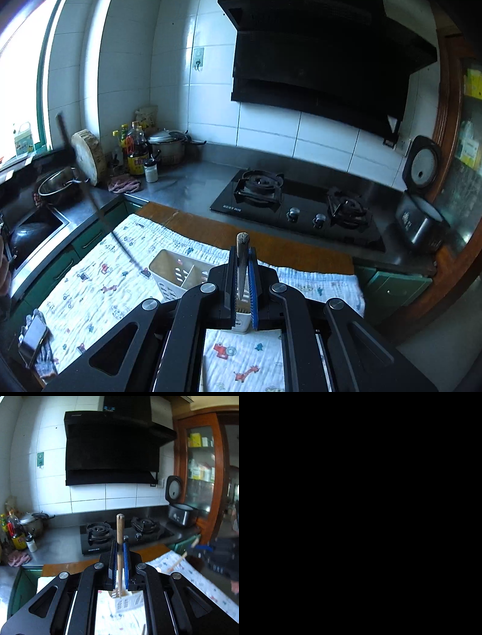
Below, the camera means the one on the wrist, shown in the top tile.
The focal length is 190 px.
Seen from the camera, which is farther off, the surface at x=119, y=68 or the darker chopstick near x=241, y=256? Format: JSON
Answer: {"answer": "surface at x=119, y=68"}
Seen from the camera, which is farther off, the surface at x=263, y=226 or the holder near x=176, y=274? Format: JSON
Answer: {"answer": "surface at x=263, y=226"}
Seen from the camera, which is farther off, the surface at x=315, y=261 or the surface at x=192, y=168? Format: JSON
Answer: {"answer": "surface at x=192, y=168"}
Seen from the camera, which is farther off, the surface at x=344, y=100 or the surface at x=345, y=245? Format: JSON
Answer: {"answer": "surface at x=344, y=100"}
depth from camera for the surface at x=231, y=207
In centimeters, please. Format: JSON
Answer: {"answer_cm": 73.4}
